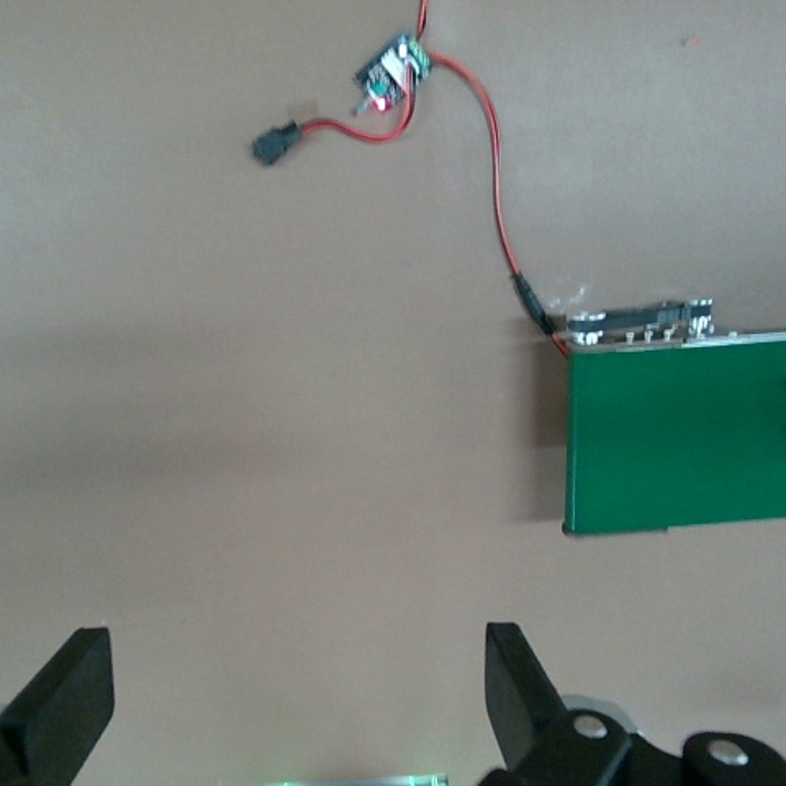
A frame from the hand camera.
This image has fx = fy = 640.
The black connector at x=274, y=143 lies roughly 408 millimetres from the fingertips.
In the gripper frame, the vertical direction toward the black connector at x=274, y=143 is up.
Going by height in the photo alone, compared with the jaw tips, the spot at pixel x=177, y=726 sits lower.
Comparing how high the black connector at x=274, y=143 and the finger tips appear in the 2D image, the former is higher.
